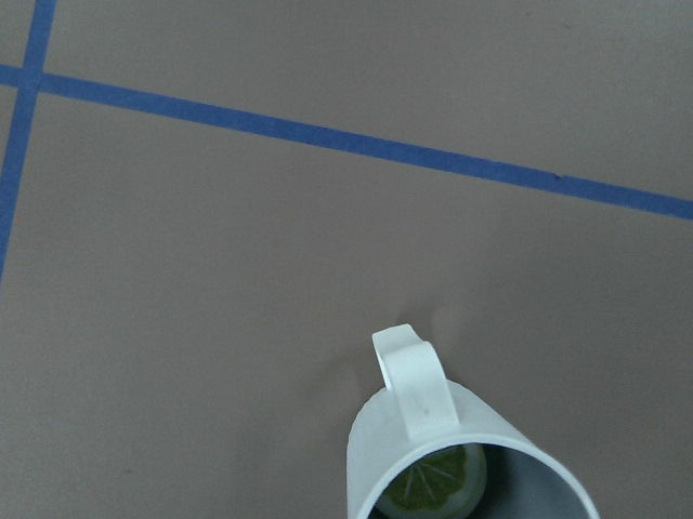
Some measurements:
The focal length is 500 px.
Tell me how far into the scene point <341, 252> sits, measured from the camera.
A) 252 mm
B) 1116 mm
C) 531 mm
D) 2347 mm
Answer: A
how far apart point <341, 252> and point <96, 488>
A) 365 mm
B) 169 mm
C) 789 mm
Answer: B
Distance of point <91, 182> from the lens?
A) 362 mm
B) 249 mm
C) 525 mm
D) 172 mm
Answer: B
